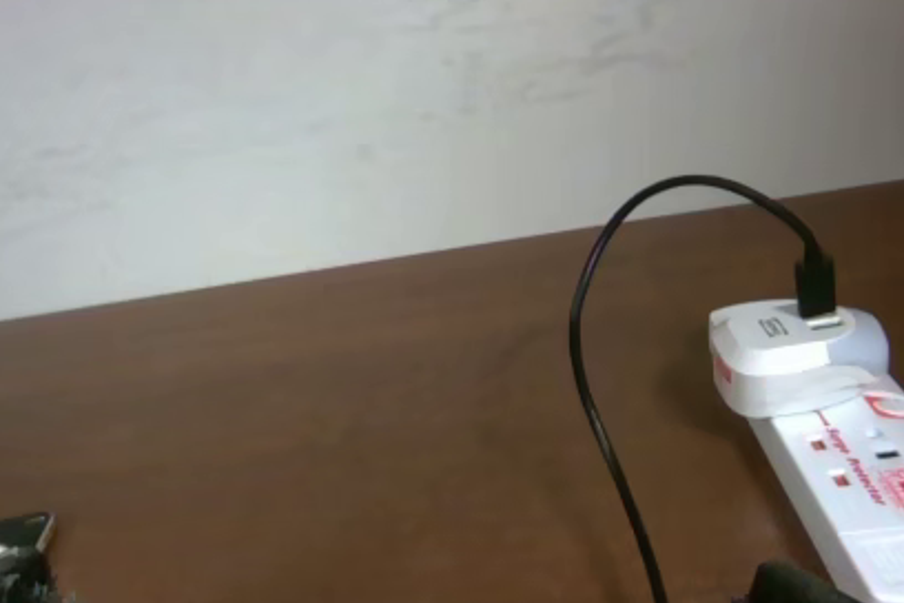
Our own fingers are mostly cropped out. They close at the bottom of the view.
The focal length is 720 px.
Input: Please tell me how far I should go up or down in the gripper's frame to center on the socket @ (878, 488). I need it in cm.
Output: 10.1 cm down
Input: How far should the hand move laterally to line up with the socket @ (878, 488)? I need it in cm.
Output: 18.3 cm right
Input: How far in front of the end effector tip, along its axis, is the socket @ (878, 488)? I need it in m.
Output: roughly 0.157 m
